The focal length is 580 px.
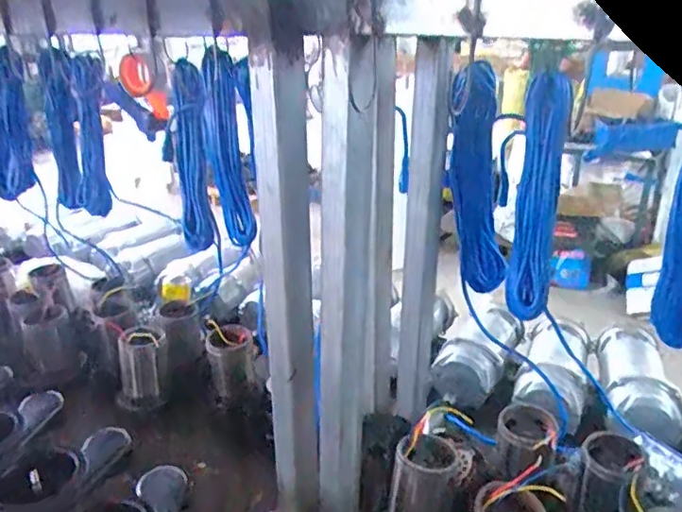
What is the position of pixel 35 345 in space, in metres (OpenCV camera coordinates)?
(-0.651, 0.190, 1.236)

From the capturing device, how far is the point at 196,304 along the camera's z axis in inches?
52.05

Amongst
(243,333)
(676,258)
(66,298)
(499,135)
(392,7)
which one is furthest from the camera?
(66,298)

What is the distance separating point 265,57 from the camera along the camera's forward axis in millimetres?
597

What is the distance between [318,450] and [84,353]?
67.3cm

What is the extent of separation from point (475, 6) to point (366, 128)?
168 mm

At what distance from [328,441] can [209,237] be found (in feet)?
1.978

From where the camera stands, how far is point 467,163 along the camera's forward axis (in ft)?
2.987

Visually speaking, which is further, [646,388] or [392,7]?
[646,388]

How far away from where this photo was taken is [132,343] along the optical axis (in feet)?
3.763

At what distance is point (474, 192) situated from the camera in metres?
0.935

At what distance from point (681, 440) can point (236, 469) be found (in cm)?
80.5

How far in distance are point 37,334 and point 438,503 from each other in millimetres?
903

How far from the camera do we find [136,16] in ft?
2.274

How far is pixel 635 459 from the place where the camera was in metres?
0.868

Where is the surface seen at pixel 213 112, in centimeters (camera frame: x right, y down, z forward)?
(-25.4, -28.6, 116.0)

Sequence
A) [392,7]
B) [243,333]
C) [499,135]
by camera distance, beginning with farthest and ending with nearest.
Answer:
[243,333]
[499,135]
[392,7]

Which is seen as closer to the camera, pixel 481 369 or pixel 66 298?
pixel 481 369

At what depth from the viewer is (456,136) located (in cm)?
87.8

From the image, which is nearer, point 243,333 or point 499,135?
point 499,135

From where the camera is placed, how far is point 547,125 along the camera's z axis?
0.811 m

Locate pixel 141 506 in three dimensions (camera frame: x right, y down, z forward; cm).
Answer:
(-25.5, 32.0, 73.9)

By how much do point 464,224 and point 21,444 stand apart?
762 millimetres
